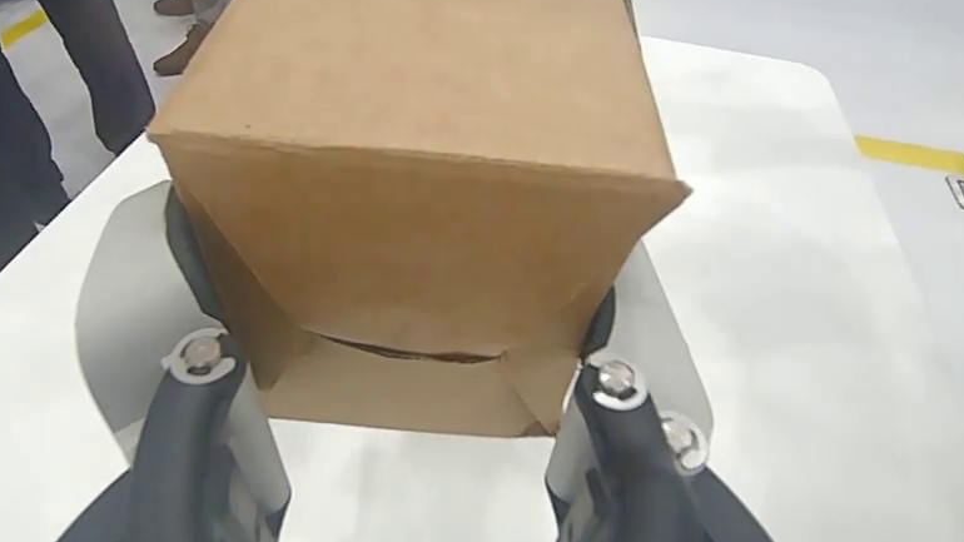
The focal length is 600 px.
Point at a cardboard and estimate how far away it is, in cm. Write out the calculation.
Location: (420, 165)
Endpoints: (167, 163), (664, 215)
Size in the image = √((664 − 167)² + (215 − 163)²) = 500 px
Physical size ≈ 7.5 cm
Distance = focal length × physical size / size in the image = 600 × 7.5 / 500 = 9.0 cm
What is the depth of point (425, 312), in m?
0.110
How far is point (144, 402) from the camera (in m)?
0.092
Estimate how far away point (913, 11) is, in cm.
206.8
